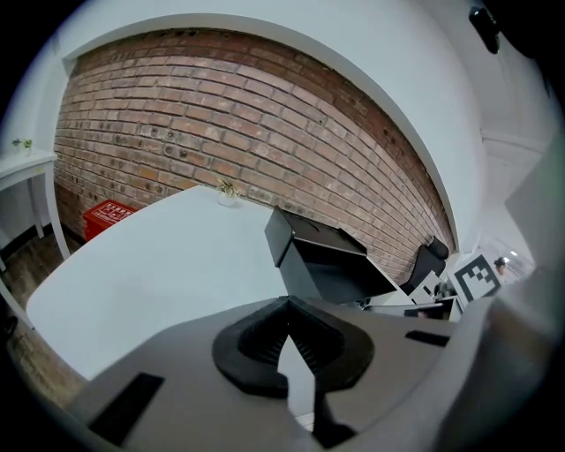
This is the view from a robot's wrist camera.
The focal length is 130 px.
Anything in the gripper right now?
No, it doesn't look like the gripper is holding anything.

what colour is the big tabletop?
It's white.

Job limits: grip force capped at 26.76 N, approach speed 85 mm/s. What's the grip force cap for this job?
26.76 N

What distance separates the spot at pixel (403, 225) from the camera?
Roughly 31.4 inches.

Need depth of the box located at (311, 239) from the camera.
Somewhere near 9.8 inches.

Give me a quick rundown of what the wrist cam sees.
A fisheye view of a white table with an open dark box and a small potted plant on it, in front of a brick wall under a white arch. There's a red item off to the left near a white side table, and black-and-white marker patterns on the right. The gripper fills the bottom of the frame.

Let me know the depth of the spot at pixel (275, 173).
The camera is 20.7 inches from the spot at pixel (275, 173).

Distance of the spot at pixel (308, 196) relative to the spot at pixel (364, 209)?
approx 13.7 inches

